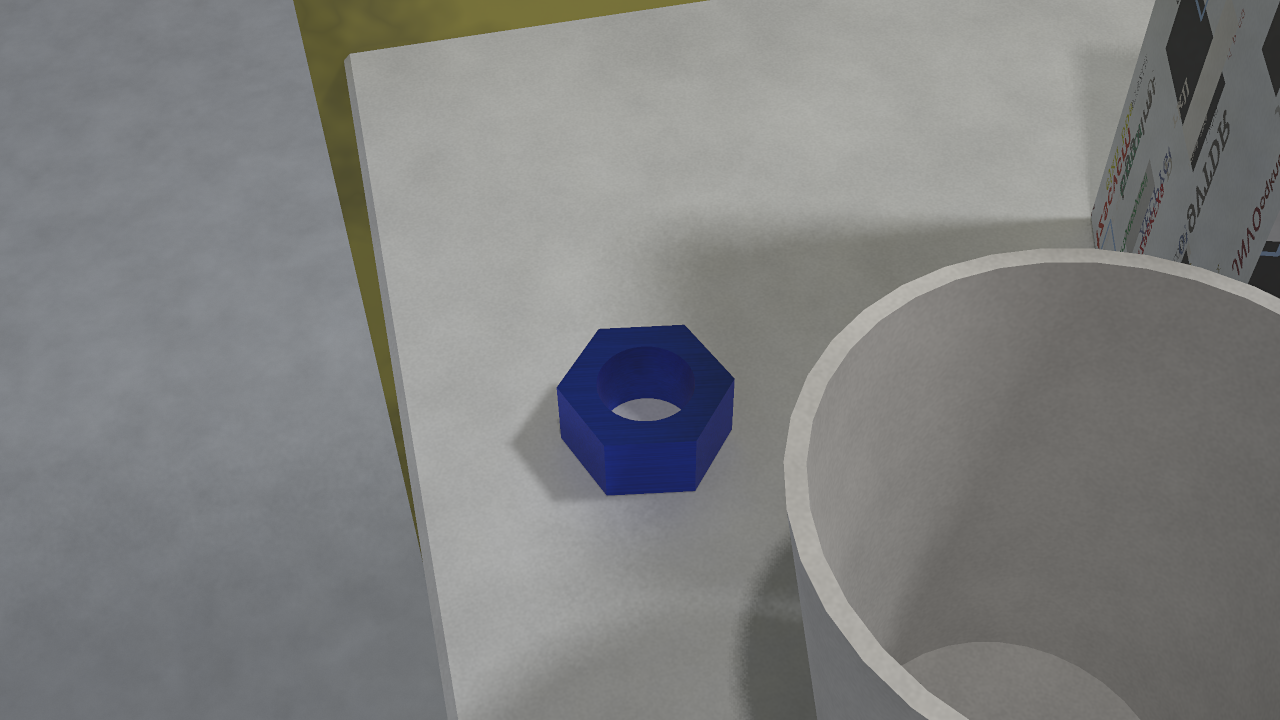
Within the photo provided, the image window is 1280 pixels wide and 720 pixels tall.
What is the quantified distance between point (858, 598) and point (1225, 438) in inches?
2.48

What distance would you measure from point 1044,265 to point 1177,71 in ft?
0.312

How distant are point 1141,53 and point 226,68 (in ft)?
5.263

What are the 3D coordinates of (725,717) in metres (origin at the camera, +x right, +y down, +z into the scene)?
(0.016, 0.066, 0.260)

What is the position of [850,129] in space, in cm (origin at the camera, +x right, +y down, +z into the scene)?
(5.6, -6.1, 37.3)

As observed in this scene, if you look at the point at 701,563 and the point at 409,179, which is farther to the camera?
the point at 409,179

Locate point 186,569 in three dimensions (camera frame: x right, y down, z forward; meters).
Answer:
(-0.406, 0.188, 1.262)

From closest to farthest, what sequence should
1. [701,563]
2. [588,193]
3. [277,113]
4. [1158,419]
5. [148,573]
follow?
1. [1158,419]
2. [701,563]
3. [588,193]
4. [148,573]
5. [277,113]

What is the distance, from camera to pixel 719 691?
26.3 cm

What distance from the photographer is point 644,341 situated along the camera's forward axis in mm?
300

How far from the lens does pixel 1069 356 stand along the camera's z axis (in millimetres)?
221

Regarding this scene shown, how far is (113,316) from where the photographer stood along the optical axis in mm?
1473

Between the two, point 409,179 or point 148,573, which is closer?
point 409,179

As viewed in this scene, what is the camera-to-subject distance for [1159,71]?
294 millimetres

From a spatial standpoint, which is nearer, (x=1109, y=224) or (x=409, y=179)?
(x=1109, y=224)

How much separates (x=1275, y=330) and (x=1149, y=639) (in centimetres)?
6.8

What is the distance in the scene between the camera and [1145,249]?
0.966ft

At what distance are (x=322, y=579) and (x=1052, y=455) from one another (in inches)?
42.98

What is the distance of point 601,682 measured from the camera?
265 mm

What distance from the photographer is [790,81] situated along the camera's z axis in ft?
1.269

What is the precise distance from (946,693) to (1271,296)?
95 millimetres

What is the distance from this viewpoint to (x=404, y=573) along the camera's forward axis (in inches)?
49.43

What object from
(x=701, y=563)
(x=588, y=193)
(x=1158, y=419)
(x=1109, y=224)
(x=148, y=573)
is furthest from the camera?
(x=148, y=573)
